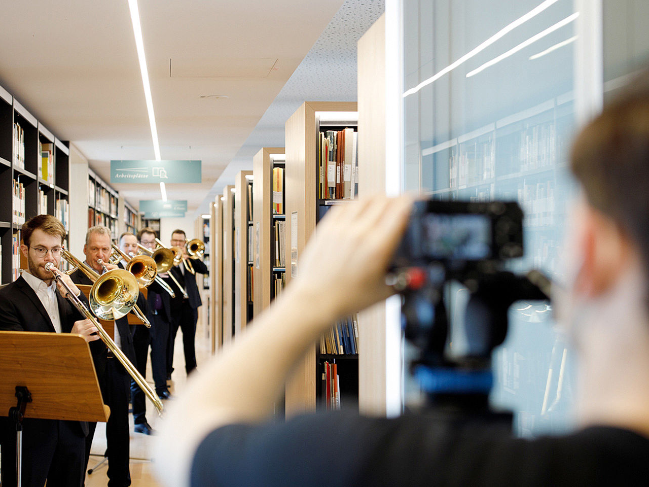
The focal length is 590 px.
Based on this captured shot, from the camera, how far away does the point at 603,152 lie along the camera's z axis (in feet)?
1.37

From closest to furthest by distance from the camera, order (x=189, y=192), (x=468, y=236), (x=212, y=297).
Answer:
1. (x=468, y=236)
2. (x=212, y=297)
3. (x=189, y=192)

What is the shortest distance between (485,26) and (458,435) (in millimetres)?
1181

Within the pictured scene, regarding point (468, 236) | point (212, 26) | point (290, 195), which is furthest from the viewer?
point (290, 195)

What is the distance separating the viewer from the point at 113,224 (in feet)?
38.7

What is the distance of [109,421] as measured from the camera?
337cm

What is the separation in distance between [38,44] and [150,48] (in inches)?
24.1

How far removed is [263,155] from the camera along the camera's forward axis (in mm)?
4608

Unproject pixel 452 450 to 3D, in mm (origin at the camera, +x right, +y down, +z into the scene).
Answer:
(85, 138, 403)

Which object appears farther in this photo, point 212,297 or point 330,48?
point 212,297

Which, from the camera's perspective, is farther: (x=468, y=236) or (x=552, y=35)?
(x=552, y=35)

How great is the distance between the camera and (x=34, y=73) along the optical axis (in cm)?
367

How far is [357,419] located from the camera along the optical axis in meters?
0.42

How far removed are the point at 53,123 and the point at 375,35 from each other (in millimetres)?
4205

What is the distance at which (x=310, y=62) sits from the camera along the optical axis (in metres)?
5.08

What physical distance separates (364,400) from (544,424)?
92 cm

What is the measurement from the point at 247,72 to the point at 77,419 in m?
2.52

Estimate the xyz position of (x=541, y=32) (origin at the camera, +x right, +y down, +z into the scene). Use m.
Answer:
(0.42, -0.41, 1.18)

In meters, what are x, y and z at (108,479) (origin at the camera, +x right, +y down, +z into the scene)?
(-1.45, 1.58, 3.83)

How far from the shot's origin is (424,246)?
1.59 ft

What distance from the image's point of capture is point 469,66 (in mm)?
1439

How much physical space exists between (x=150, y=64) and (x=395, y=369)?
2.72 m

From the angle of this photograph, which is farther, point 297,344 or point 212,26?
point 212,26
